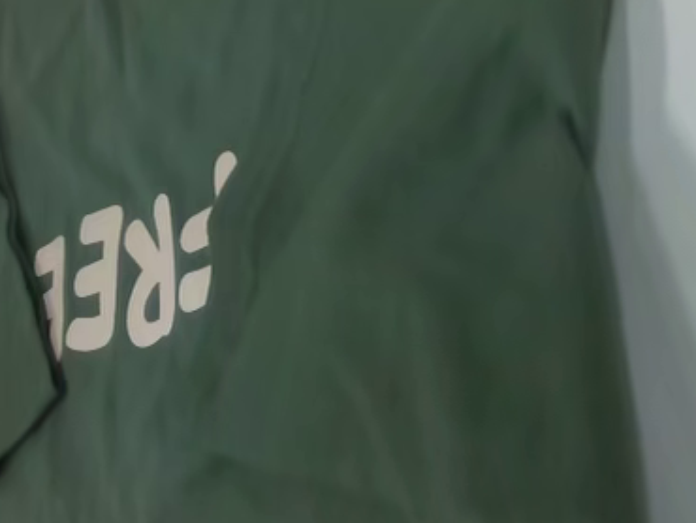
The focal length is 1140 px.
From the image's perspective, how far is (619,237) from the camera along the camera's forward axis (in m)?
0.25

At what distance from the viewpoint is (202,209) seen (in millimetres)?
372

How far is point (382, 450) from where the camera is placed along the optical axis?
0.882ft

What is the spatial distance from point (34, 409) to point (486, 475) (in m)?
0.25

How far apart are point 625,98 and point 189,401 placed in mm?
170

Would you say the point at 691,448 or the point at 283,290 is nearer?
the point at 691,448

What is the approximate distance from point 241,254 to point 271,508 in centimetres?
7.9

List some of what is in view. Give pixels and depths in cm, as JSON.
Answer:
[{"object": "shirt", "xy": [320, 309], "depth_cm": 29.4}]

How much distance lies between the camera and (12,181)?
0.50m

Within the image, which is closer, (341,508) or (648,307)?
(648,307)

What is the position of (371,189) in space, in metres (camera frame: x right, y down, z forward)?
(0.006, -0.018, 0.284)

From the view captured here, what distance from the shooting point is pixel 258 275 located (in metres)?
0.33

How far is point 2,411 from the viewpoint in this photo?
0.47 meters

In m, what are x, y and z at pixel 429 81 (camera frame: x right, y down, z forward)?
(0.020, -0.044, 0.281)

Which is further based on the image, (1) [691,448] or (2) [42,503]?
(2) [42,503]

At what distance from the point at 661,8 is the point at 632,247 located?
0.169ft

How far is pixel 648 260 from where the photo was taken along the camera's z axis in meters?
0.24

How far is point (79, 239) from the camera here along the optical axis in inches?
17.47
